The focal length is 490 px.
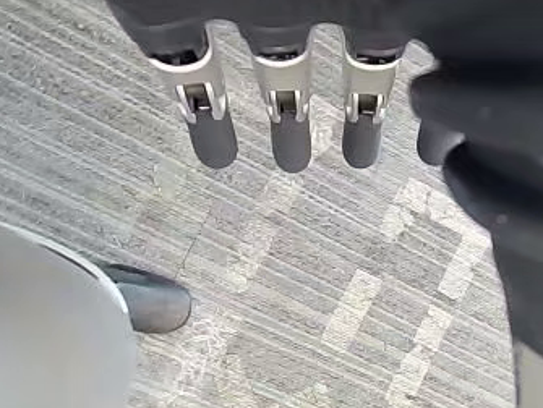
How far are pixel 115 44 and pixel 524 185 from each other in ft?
1.765

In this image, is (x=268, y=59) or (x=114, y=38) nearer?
(x=268, y=59)

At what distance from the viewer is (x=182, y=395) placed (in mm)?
553

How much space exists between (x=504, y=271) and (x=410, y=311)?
0.511 m

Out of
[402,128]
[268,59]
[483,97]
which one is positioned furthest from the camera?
[402,128]

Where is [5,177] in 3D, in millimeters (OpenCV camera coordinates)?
(-252, -27, 543)

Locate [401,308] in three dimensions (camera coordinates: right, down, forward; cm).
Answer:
(15.0, 12.0, 54.6)

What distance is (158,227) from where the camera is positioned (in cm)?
54.3

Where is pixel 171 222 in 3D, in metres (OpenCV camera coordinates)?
(-0.099, 0.018, 0.543)

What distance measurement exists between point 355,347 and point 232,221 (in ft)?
0.650

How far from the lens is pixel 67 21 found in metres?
0.535

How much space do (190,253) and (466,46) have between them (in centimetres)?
50.3

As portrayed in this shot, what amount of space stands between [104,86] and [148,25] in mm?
468

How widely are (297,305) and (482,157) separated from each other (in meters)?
0.501

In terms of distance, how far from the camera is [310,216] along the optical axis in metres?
0.544

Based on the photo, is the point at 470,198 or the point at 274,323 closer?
the point at 470,198

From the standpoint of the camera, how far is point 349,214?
0.543m

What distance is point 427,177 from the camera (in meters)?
0.537

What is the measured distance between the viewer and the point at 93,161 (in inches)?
21.35

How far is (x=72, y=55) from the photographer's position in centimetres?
53.6

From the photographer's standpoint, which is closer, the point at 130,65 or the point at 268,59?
the point at 268,59

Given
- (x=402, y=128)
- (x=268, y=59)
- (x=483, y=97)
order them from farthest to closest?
1. (x=402, y=128)
2. (x=268, y=59)
3. (x=483, y=97)

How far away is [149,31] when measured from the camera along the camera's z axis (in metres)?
0.104
